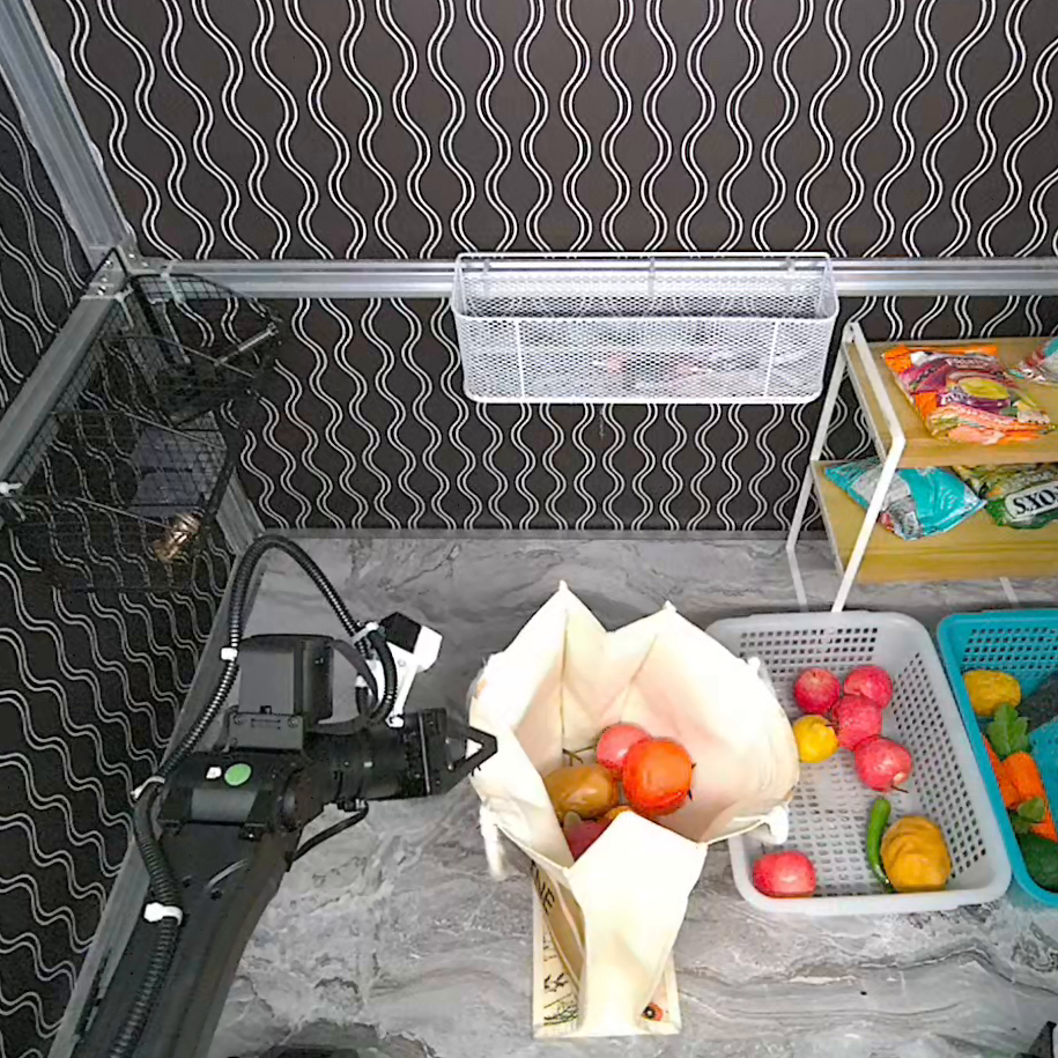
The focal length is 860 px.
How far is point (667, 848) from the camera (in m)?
0.64
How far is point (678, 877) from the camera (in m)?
0.65
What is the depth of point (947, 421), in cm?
82.2
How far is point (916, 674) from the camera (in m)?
0.99
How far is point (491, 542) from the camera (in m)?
1.22
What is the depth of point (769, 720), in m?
0.78
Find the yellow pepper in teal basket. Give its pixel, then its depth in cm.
(988, 690), 100.5 cm
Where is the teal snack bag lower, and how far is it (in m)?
(908, 503), 1.007 m
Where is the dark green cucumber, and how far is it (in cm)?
(1049, 696), 102.1 cm
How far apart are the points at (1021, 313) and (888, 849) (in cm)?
63.6
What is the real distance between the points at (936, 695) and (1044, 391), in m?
0.33
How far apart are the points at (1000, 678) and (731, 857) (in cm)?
43.0
